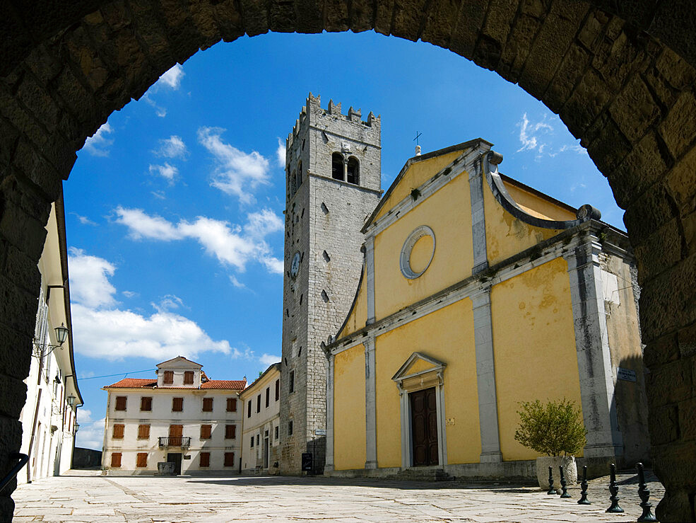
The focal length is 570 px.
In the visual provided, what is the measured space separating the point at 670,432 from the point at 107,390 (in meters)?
43.3

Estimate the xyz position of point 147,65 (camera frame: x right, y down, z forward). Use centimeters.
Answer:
(-122, -119, 346)

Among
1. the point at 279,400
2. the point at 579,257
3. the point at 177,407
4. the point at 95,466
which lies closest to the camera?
the point at 579,257

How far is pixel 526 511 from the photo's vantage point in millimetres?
6286

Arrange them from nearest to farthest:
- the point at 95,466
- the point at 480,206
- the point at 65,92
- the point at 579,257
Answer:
the point at 65,92 < the point at 579,257 < the point at 480,206 < the point at 95,466

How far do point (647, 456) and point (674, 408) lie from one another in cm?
799

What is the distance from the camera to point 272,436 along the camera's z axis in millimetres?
30497

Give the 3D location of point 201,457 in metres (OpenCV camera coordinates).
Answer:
(-10.52, 14.08, 40.90)

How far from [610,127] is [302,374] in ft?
73.7

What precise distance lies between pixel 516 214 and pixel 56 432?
22.1m

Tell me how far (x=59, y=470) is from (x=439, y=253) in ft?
78.5

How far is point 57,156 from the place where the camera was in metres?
3.23

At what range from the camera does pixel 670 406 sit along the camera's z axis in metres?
3.20

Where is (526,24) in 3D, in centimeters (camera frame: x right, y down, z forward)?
(110, -146, 350)

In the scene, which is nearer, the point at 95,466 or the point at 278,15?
the point at 278,15

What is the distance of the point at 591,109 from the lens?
12.1ft

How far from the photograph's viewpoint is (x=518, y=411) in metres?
11.4

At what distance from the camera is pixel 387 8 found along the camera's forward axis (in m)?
3.52

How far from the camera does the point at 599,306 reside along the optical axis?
10378 mm

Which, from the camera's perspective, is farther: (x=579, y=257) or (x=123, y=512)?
(x=579, y=257)

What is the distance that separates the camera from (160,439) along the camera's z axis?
1584 inches

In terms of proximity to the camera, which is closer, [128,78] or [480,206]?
[128,78]

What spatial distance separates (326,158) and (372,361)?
13607 mm
